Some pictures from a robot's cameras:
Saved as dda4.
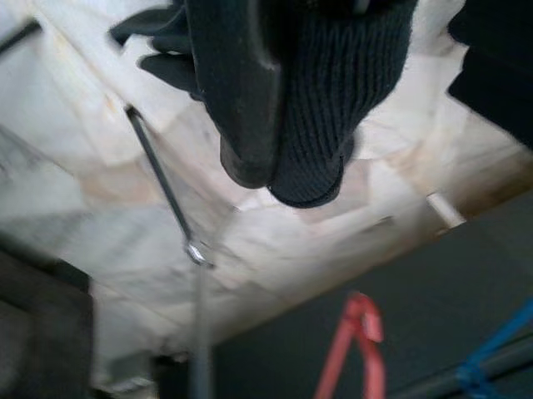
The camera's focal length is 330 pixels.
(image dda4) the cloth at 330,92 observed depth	7 centimetres
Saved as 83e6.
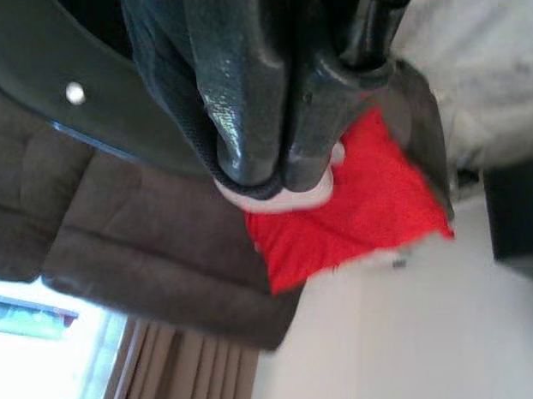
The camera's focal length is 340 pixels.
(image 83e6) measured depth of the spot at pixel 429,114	91 centimetres
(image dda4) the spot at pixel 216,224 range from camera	98 centimetres
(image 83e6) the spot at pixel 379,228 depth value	79 centimetres
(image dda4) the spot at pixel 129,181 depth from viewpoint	83 centimetres
